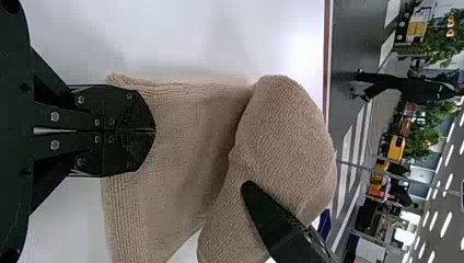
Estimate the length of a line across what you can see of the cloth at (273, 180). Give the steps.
Physical span: about 8.5 cm
Edges: (230, 165), (329, 200)
Span in pixels = sqrt((329 - 230)^2 + (200 - 165)^2) = 105 px
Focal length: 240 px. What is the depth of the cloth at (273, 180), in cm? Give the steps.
Distance = focal length * physical span / span in pixels = 240 * 8.5 / 105 = 19.4 cm
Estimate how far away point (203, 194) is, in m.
0.24
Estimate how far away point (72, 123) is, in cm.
11.7
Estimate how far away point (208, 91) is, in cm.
22.6
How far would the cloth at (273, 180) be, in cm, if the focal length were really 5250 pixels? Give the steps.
Distance = focal length * physical span / span in pixels = 5250 * 8.5 / 105 = 425.0 cm
